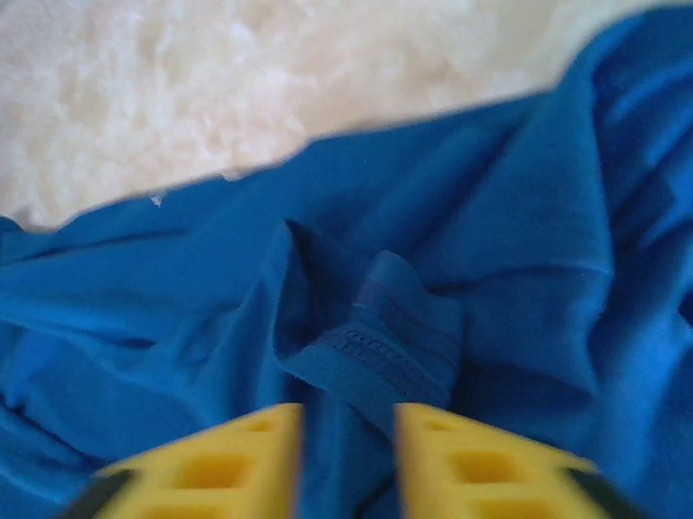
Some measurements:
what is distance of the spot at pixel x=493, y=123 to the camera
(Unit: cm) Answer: 16.9
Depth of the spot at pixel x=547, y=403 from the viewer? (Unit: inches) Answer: 5.0
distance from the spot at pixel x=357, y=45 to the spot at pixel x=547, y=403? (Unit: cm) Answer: 19.8
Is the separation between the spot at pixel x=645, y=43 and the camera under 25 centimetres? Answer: yes
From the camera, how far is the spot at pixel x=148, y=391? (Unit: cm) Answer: 26.3
